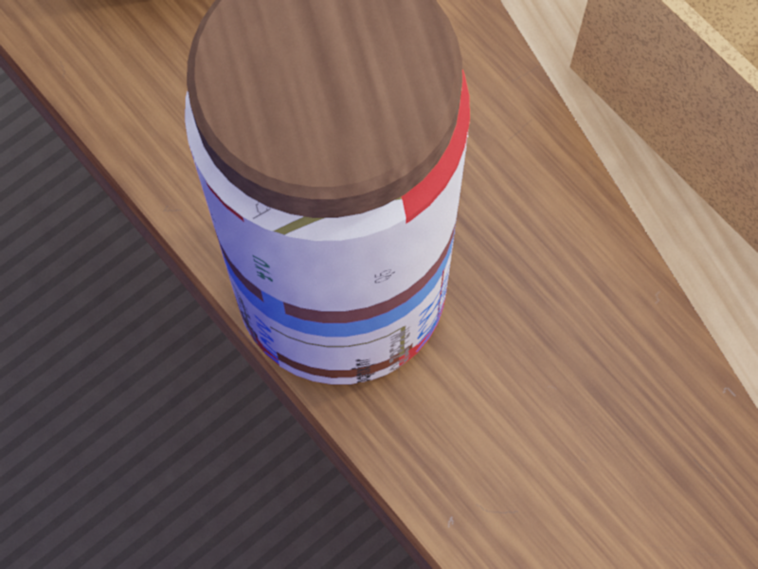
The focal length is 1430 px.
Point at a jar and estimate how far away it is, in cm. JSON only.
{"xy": [332, 173], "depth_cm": 30.3}
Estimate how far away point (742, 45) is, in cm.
47.7
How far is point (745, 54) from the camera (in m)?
0.476
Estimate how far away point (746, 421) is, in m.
0.439
